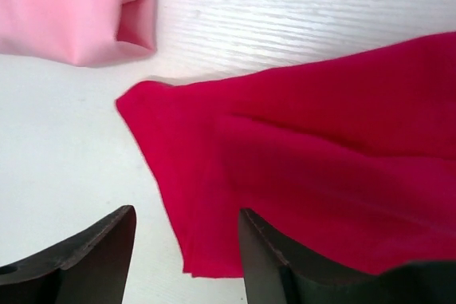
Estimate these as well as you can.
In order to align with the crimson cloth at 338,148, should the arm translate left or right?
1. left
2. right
2. right
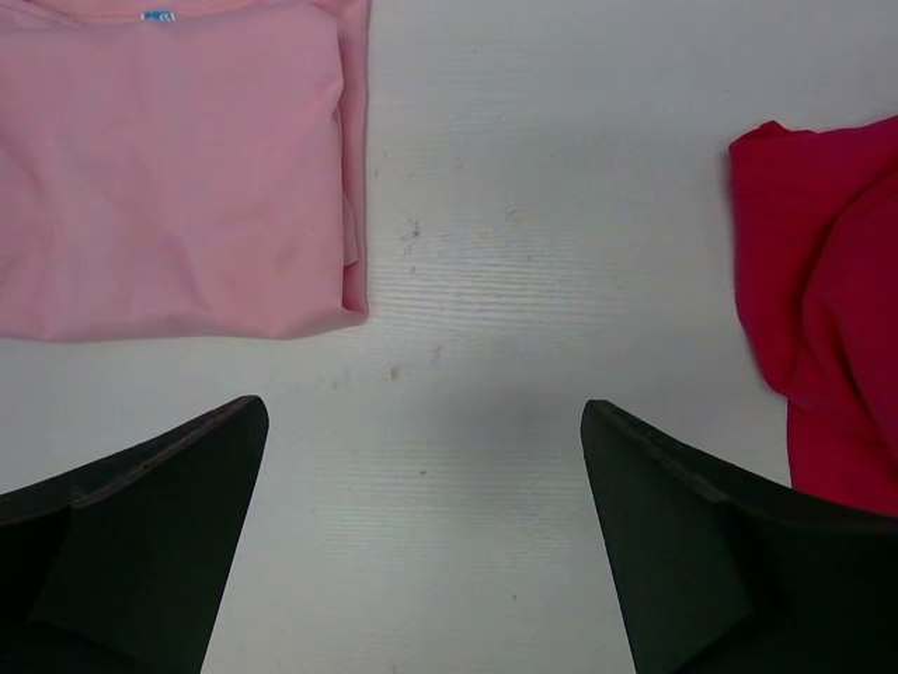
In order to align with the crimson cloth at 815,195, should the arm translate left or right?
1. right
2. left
1. right
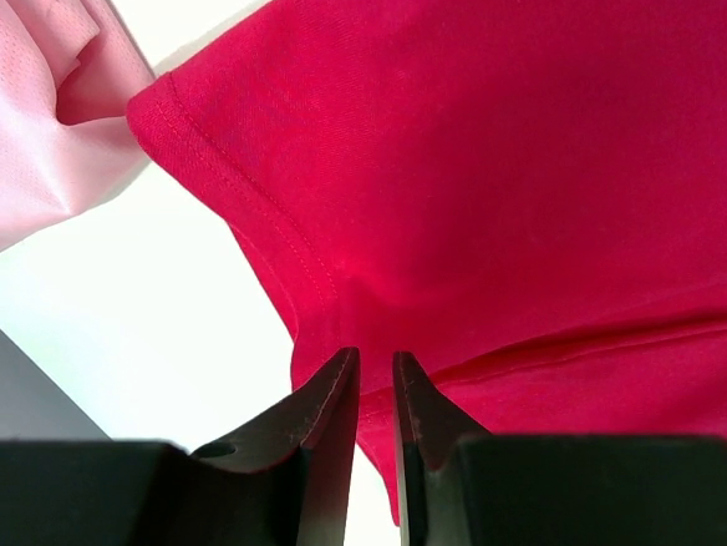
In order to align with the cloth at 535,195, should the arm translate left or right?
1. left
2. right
2. right
